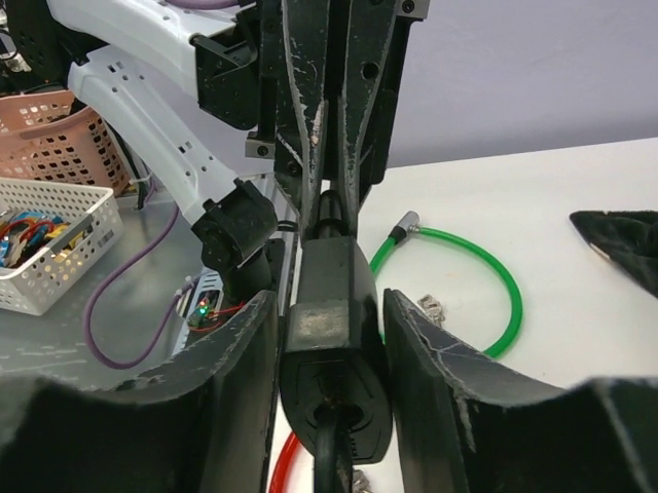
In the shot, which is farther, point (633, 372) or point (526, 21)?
point (526, 21)

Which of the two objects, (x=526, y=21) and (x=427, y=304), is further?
(x=526, y=21)

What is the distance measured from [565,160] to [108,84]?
659 millimetres

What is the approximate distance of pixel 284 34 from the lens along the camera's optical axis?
0.195m

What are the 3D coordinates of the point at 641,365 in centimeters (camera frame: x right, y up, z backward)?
(30.1, -11.4, -42.0)

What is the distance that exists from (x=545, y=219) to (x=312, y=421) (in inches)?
22.93

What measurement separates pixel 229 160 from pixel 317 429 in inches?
29.87

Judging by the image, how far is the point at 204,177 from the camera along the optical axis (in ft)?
1.567

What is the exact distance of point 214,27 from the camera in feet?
1.130

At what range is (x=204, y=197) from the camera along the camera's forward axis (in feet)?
1.552

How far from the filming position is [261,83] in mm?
231

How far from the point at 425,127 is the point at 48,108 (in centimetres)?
73.7

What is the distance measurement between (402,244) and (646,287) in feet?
0.938

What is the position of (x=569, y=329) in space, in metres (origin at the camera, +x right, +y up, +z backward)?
(0.255, -0.088, -0.466)

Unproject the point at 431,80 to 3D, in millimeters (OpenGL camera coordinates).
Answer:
(166, 269, -718)

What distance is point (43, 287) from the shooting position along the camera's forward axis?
601mm

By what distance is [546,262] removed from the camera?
1.788 ft

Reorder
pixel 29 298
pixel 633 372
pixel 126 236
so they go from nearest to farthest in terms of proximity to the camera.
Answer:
pixel 633 372, pixel 29 298, pixel 126 236

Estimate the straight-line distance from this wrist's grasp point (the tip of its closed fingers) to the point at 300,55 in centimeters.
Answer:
11.0

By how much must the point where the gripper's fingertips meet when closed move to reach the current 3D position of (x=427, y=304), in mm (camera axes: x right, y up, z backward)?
(115, -51, -371)

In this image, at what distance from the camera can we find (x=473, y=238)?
23.60 inches

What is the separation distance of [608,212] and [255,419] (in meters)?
0.634

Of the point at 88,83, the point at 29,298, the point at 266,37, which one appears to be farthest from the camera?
the point at 29,298

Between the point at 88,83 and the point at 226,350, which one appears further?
the point at 88,83

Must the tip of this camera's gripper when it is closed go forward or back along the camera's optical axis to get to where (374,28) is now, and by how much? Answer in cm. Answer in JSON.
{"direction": "forward", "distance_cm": 4.4}

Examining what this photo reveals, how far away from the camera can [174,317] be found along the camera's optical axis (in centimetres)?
57.1

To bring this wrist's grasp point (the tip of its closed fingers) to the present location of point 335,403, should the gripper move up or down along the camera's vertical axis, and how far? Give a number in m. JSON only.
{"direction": "down", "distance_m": 0.023}
